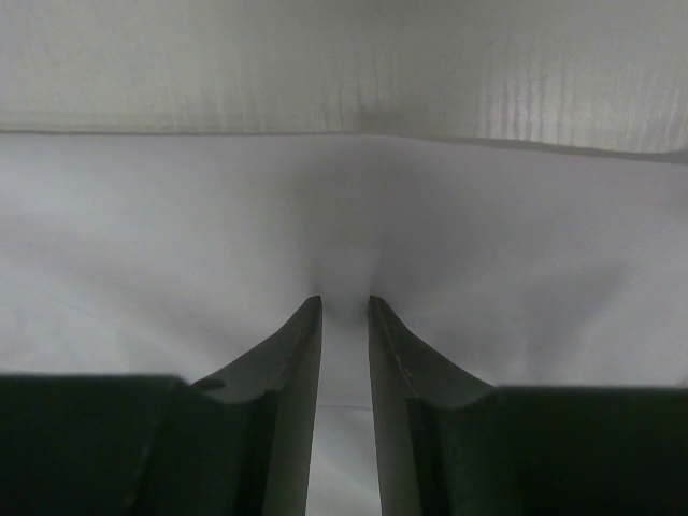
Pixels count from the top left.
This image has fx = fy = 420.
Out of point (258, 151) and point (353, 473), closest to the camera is point (258, 151).
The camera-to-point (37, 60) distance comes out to 140 millimetres.
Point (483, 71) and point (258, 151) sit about 72 millimetres from each other.
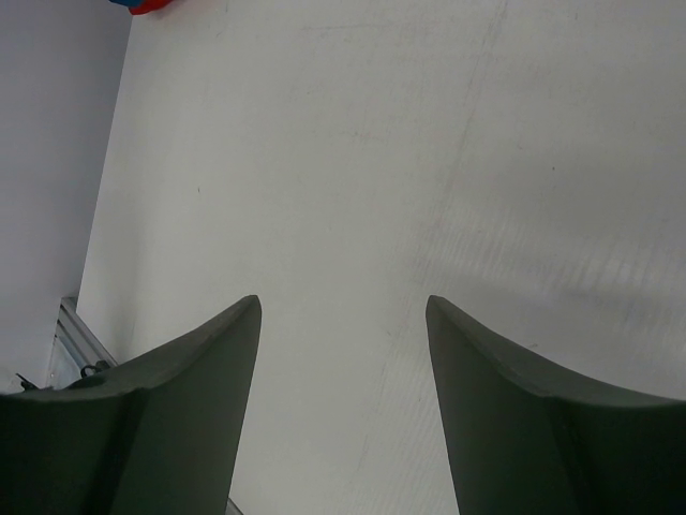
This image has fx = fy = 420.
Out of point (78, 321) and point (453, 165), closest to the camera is point (453, 165).
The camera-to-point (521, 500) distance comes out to 76 millimetres.
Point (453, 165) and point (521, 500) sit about 232 millimetres from each other.
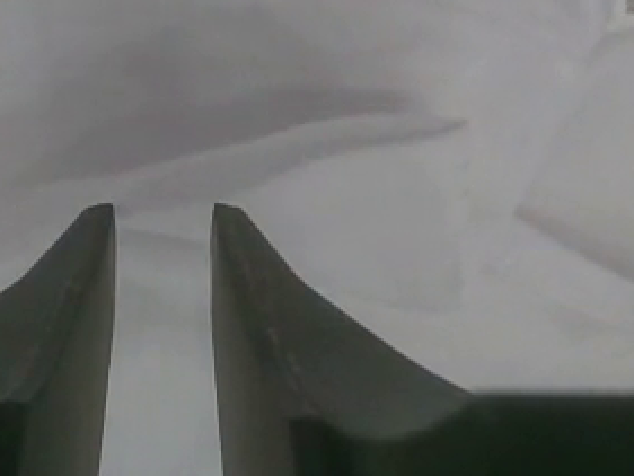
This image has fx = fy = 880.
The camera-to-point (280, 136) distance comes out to 230 millimetres.
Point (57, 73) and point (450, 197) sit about 108 millimetres from each other.
